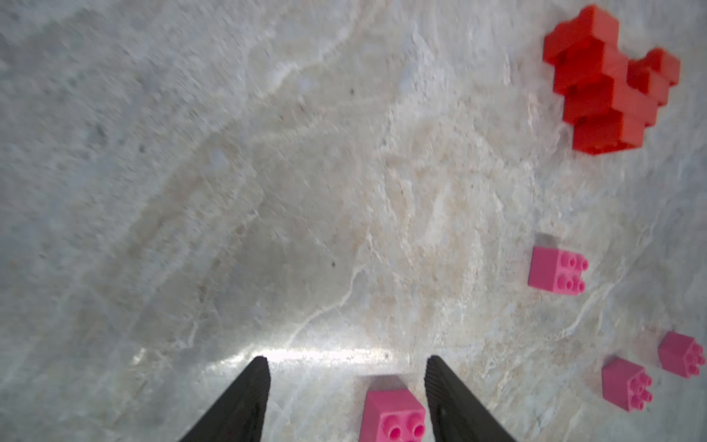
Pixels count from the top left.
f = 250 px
> If someone blew on the stepped red assembly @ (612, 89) from the side facing away from the middle of the photo, which way would it drift in the image, left or right?
Left
> From the middle of the image, which direction, right or left, should a sideways sweep go so that it reaches the border having never met the stepped red assembly?
Left
